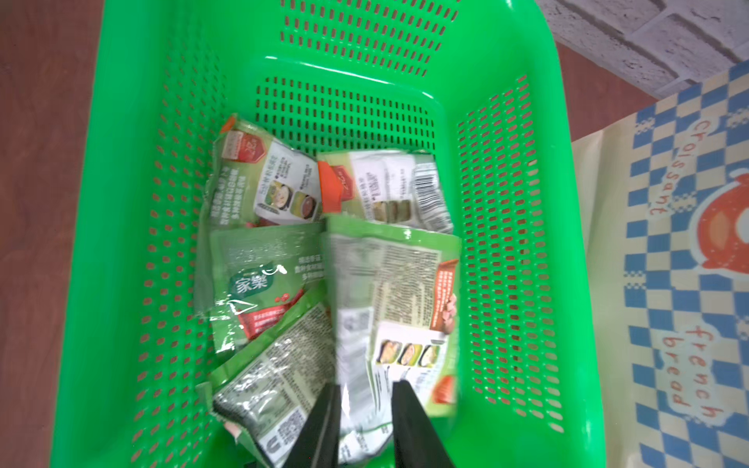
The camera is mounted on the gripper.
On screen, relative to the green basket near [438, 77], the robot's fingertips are lower.
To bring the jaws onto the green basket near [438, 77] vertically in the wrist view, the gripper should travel 10.5 cm up.
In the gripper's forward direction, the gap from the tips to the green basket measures 22.5 cm.
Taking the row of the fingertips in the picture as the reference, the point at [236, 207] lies above it.
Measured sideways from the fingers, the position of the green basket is 6.6 cm right.
